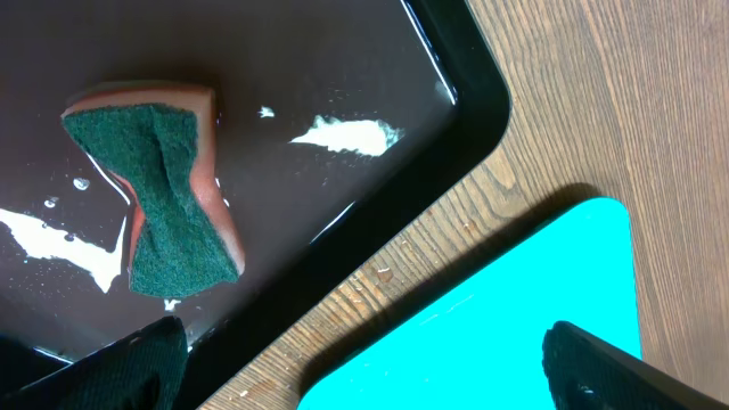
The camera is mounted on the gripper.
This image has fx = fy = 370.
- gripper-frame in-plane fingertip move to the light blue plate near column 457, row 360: 3 inches to the right; 7 inches down
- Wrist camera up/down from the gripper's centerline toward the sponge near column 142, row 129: up
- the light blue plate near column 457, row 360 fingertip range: 10 inches
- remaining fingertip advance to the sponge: 3 inches
